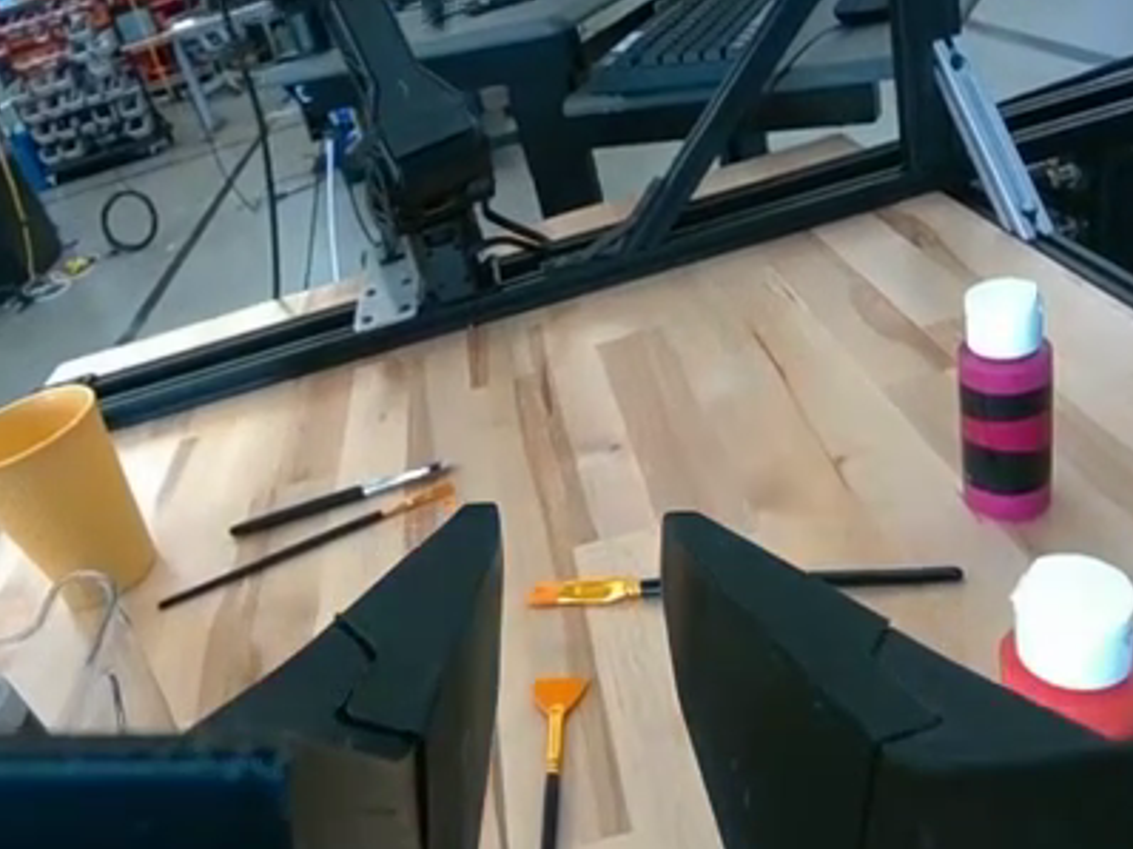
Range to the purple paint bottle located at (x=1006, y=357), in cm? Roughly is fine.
39 centimetres
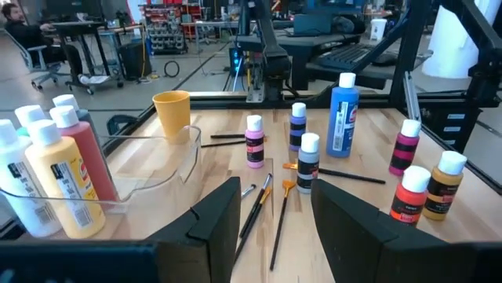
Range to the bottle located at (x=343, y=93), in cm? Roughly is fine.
45 centimetres
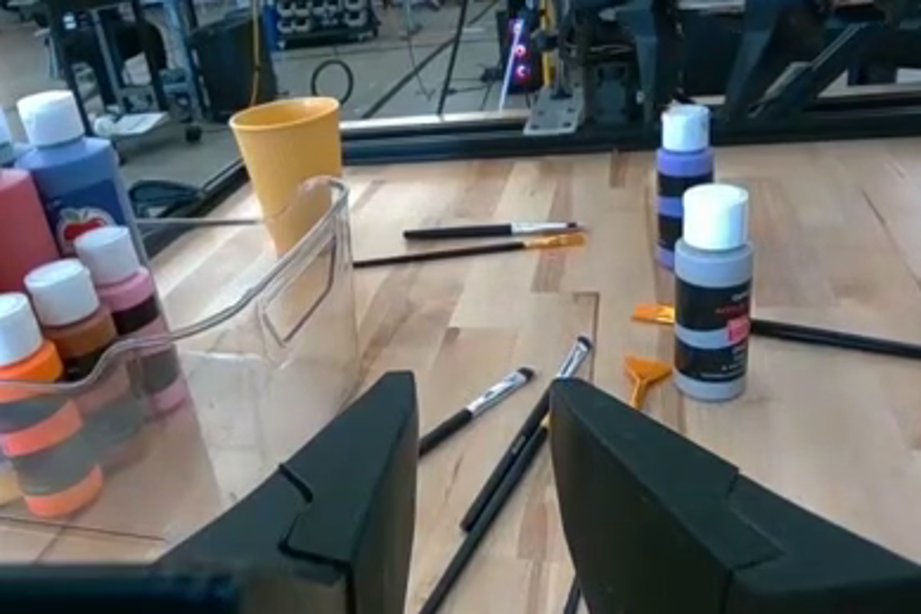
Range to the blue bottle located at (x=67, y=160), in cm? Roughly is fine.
38 centimetres
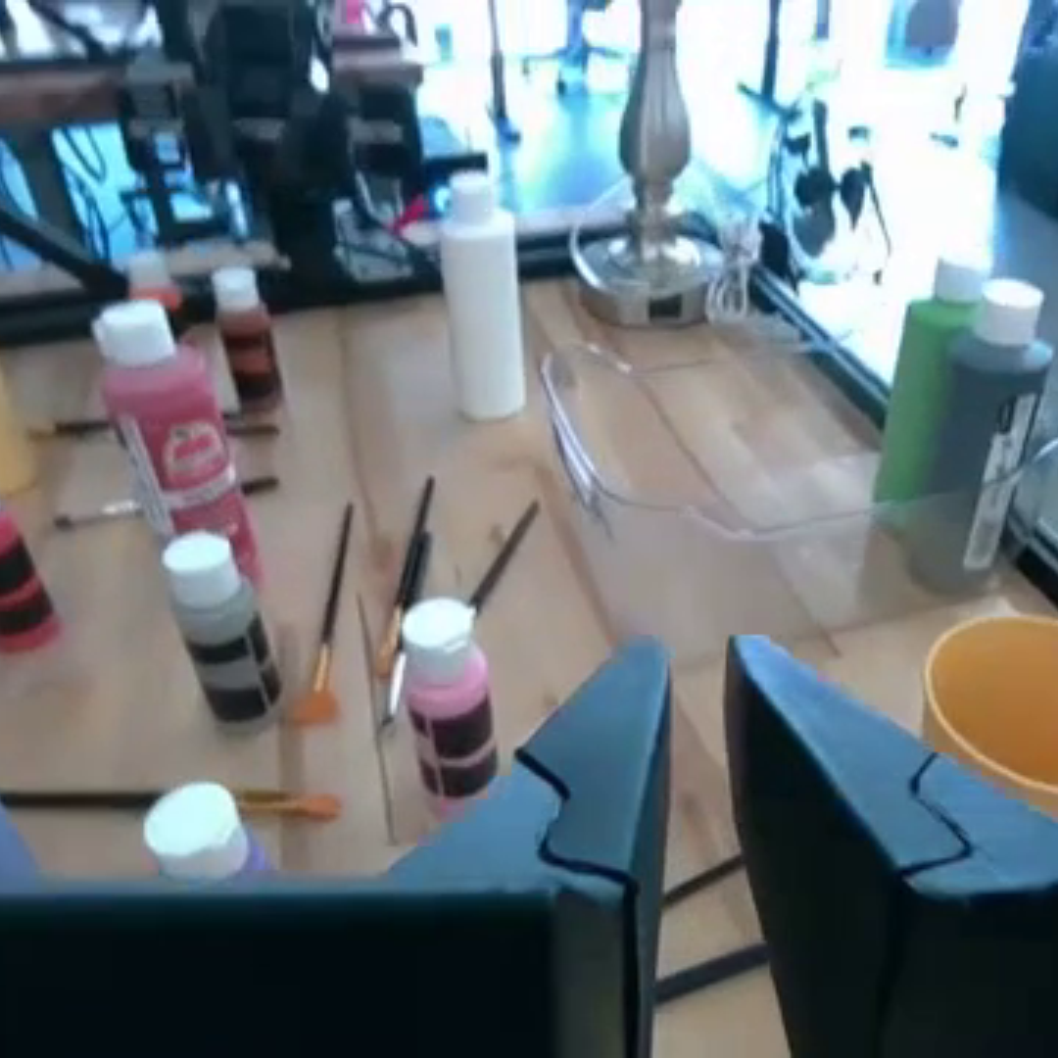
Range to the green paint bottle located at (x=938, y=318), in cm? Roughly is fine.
48 centimetres
